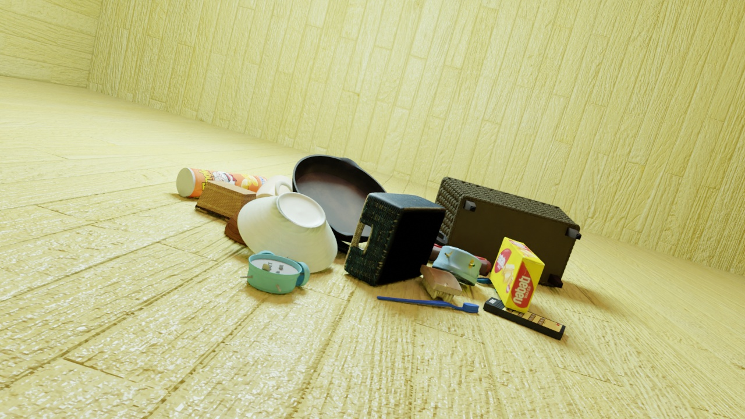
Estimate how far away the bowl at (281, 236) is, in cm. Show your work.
Edge pixels: (239, 232), (333, 232)
Physical size across the line of sight ≈ 15.4 cm
Size in pixels = 333 − 239 = 94 px
Focal length ≈ 530 px
Distance = focal length × physical size ÷ size in pixels = 530 × 15.4 ÷ 94 = 86.8 cm
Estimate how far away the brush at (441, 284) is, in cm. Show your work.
Edge pixels: (421, 280), (461, 292)
Physical size across the line of sight ≈ 7.3 cm
Size in pixels = √((461 − 421)² + (292 − 280)²) = 42 px
Distance = focal length × physical size ÷ size in pixels = 530 × 7.3 ÷ 42 = 92.1 cm
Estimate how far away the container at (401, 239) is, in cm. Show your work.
Edge pixels: (408, 194), (375, 286)
Physical size across the line of sight ≈ 17.3 cm
Size in pixels = √((408 − 375)² + (286 − 194)²) = 98 px
Distance = focal length × physical size ÷ size in pixels = 530 × 17.3 ÷ 98 = 93.6 cm
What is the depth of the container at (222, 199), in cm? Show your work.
Edge pixels: (206, 182), (254, 199)
Physical size across the line of sight ≈ 10.0 cm
Size in pixels = √((254 − 206)² + (199 − 182)²) = 51 px
Distance = focal length × physical size ÷ size in pixels = 530 × 10.0 ÷ 51 = 103.9 cm
